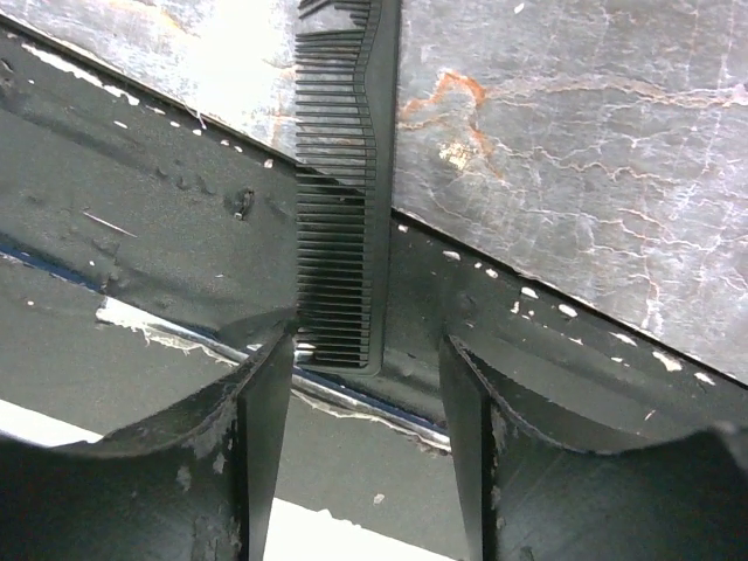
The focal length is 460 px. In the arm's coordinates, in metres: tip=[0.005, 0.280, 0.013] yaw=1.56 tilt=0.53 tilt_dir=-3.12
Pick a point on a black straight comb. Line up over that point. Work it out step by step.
Black straight comb: pixel (346, 67)
Where the gripper would land: (366, 340)
Gap right in the picture ≈ -0.005 m
Gap up in the picture ≈ 0.083 m
Picture right, in the arm's axes = (cos(yaw), sin(yaw)) = (cos(1.56), sin(1.56)) = (0.011, 1.000)
Picture up, in the arm's axes = (-sin(yaw), cos(yaw)) = (-1.000, 0.011)
Move = gap right · picture right + gap up · picture up = -0.005 · (0.011, 1.000) + 0.083 · (-1.000, 0.011) = (-0.083, -0.004) m
Target = tip + move = (0.005, 0.280) + (-0.083, -0.004) = (-0.078, 0.276) m
Length of the move = √((-0.083)² + (-0.004)²) = 0.083 m
Already lined up (within 0.02 m)? 0.083 ≥ 0.02, so no
